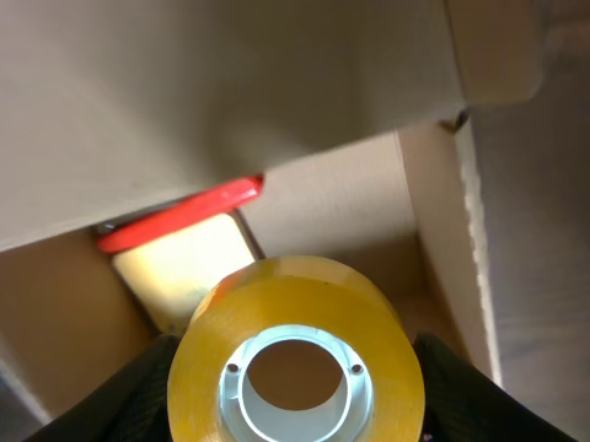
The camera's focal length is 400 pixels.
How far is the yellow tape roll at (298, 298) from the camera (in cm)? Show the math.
Actual size ≈ 4.7 cm
Edges: (178, 349), (410, 348)
Size in the image = √((410 − 178)² + (349 − 348)²) = 232 px
Distance = focal length × actual size / size in the image = 400 × 4.7 / 232 = 8.1 cm
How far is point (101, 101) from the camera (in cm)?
12.1
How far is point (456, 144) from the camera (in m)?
0.116
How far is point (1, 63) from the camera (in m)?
0.120
